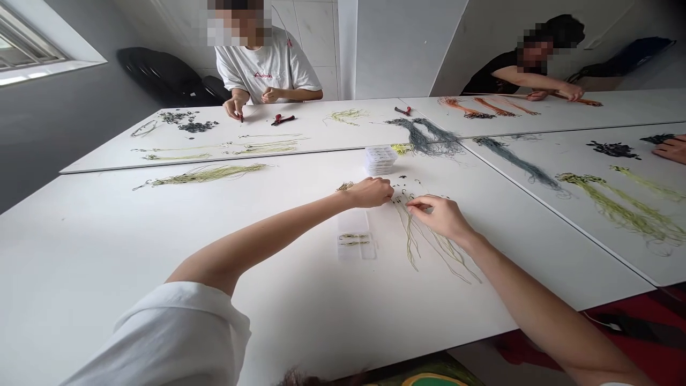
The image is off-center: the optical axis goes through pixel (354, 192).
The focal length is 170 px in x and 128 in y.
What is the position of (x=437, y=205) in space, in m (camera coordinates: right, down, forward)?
(0.147, 0.030, 0.298)

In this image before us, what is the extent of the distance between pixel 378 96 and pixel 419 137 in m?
0.625

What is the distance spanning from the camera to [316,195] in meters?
0.486

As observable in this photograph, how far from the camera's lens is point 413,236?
34.6 cm

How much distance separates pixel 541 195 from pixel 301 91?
1.090 meters

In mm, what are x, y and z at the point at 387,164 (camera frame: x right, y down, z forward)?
(87, -96, 431)

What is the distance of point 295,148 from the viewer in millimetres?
541

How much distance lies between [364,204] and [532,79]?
1.274 meters

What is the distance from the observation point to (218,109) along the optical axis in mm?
789

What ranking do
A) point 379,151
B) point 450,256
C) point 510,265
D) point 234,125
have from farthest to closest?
point 234,125
point 379,151
point 450,256
point 510,265

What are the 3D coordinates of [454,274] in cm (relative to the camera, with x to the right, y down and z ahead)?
(17.5, 18.9, 29.3)

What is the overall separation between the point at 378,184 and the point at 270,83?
35.79 inches

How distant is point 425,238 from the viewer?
34.2cm

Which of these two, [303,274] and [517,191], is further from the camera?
[517,191]

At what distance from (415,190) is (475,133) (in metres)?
0.486

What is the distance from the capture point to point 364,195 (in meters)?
0.313

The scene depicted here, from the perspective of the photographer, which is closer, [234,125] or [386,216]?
[386,216]

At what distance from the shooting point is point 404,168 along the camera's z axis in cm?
50.7

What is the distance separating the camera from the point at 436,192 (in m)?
0.435

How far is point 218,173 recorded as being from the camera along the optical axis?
472 millimetres

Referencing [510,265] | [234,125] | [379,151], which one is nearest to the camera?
[510,265]

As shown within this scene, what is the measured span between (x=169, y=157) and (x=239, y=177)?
270 mm

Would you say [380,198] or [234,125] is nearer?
[380,198]
